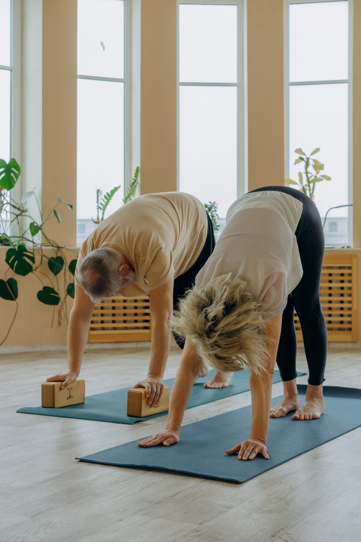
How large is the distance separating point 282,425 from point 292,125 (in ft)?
13.0

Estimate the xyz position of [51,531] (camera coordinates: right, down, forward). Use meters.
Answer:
(-0.29, 0.60, 1.28)

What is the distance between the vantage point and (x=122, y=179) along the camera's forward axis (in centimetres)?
550

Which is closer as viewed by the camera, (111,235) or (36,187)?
(111,235)

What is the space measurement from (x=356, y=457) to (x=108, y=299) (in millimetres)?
3469

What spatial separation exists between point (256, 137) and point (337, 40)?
134 cm

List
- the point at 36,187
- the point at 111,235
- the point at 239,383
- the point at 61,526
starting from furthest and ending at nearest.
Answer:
the point at 36,187, the point at 239,383, the point at 111,235, the point at 61,526

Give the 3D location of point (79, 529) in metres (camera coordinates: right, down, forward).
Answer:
(-0.23, 0.59, 1.29)

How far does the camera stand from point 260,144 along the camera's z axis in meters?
5.25

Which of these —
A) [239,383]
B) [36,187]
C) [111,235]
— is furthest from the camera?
[36,187]

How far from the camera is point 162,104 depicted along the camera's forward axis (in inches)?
206

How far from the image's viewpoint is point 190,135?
18.3ft

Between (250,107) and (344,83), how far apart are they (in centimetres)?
102

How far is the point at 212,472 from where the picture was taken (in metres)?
1.66

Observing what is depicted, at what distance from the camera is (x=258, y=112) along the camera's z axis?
5.25 m

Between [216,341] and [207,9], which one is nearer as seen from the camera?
[216,341]

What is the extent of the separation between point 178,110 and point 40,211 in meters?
1.68

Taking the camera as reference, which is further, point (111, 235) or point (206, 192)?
point (206, 192)

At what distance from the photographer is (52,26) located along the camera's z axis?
5.00m

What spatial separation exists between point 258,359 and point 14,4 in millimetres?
4858

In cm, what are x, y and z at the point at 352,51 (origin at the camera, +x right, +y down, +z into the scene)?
(164, -209, 532)

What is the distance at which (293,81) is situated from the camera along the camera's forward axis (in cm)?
554

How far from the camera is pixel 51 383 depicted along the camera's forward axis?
2.60 metres
